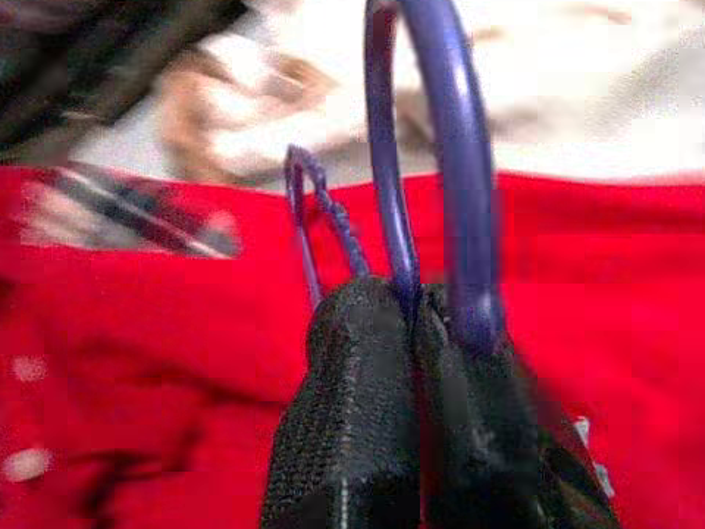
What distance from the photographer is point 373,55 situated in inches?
3.74

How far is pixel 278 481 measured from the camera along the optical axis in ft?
0.206

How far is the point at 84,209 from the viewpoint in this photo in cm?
25.8

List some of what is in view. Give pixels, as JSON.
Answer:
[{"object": "purple wire hanger", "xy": [461, 150]}]

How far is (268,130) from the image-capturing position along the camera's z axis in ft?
1.350

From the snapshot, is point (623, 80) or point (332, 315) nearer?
point (332, 315)

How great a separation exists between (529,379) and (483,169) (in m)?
0.025

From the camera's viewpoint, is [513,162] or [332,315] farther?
[513,162]

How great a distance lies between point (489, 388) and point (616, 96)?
243 mm

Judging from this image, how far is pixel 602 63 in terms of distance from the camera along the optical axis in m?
0.280

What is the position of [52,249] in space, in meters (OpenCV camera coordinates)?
(-0.125, -0.006, 0.250)

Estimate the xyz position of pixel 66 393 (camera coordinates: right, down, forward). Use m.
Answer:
(-0.112, 0.050, 0.234)

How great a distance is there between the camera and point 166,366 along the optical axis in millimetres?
216

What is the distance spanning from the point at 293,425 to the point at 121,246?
0.208 meters

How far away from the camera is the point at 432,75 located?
0.067m

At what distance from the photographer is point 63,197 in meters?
0.259
